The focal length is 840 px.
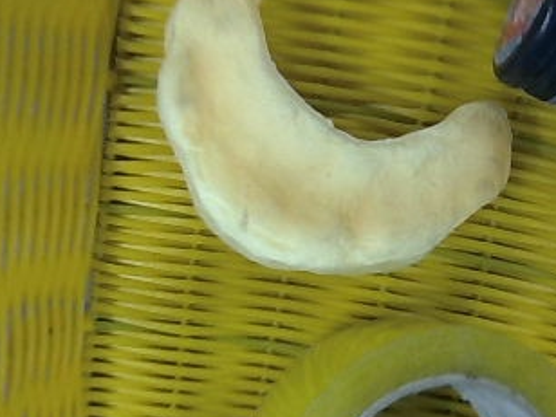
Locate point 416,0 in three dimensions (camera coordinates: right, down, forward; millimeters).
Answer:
(44, -67, 275)

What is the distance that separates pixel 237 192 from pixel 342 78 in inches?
2.38

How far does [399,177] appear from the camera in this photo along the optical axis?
254mm

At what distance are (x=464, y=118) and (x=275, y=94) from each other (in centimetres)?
6.0

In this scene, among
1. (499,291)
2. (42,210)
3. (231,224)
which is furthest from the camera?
(499,291)

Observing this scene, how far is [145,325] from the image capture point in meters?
0.296

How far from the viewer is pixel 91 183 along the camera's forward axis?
282 millimetres

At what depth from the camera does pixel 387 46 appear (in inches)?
10.90

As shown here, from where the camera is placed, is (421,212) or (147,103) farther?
(147,103)

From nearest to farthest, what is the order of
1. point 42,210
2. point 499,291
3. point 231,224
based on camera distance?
point 231,224 → point 42,210 → point 499,291

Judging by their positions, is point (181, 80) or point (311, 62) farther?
point (311, 62)

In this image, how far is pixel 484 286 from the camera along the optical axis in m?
0.294

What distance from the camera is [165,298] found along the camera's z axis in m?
0.295

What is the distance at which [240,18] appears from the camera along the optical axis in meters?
0.248

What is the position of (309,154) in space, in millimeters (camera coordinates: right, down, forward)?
(9, -16, 251)

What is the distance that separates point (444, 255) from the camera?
292 mm

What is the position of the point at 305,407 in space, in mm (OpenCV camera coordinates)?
(8, 57, 237)

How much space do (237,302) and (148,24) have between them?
0.099 metres

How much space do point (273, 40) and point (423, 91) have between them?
0.052m

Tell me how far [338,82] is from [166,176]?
6.6 centimetres

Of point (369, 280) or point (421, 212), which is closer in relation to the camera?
point (421, 212)

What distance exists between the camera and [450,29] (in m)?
0.276

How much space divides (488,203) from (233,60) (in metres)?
0.090
